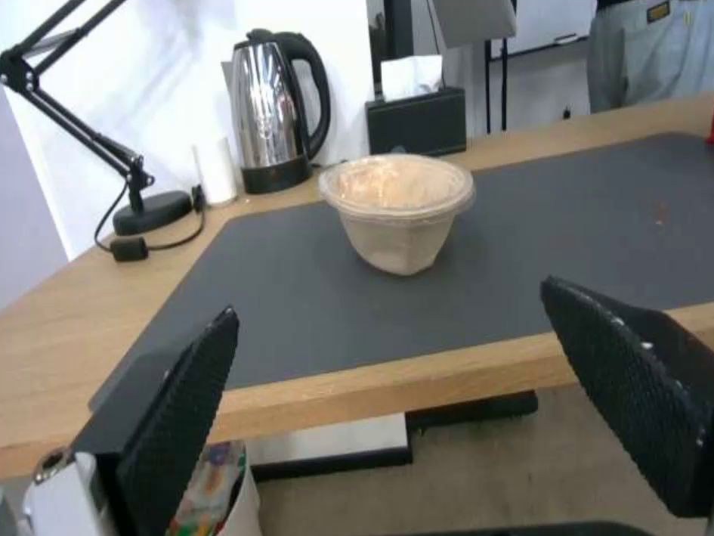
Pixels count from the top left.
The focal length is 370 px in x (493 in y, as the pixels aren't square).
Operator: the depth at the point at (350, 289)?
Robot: about 36.9 cm
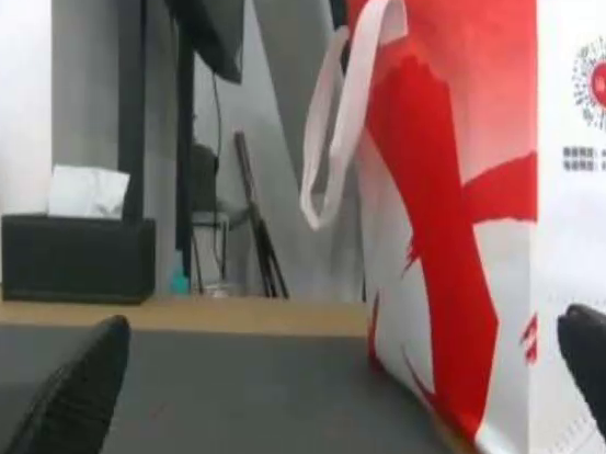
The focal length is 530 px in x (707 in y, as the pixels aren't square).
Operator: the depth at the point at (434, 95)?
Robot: about 34.1 cm
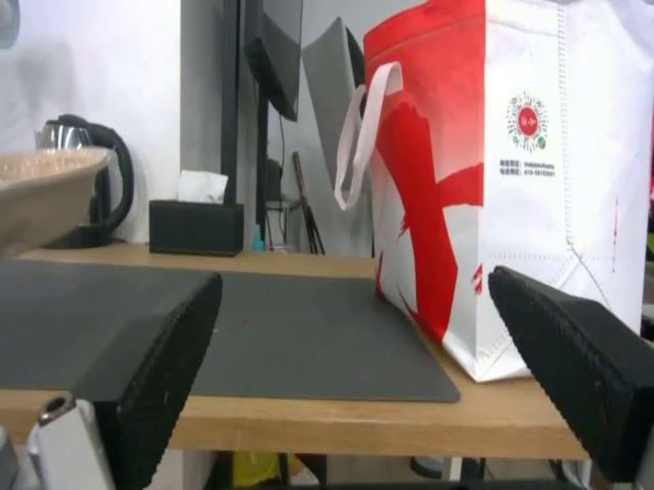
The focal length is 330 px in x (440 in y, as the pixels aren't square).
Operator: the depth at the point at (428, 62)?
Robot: about 32.1 cm
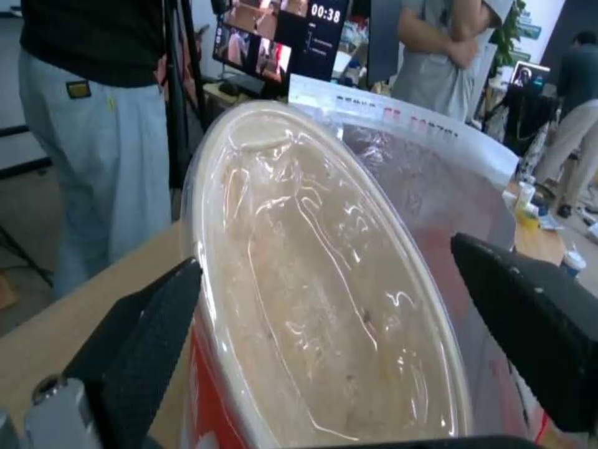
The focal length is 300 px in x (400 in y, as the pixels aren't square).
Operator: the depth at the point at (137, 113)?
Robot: about 77.5 cm
